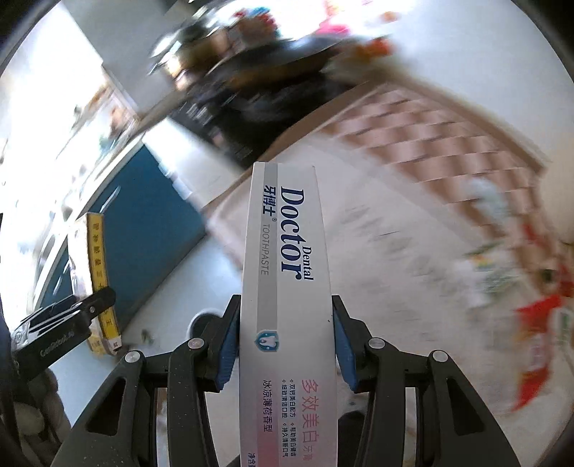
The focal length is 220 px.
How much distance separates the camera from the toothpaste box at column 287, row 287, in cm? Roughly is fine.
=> About 11 cm from the camera.
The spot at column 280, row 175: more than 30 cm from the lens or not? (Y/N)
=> N.
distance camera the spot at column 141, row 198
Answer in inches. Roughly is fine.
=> Depth: 33 in.
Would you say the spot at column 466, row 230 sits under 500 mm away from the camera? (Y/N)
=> Y.
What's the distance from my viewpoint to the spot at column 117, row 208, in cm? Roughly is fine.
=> Maybe 77 cm.
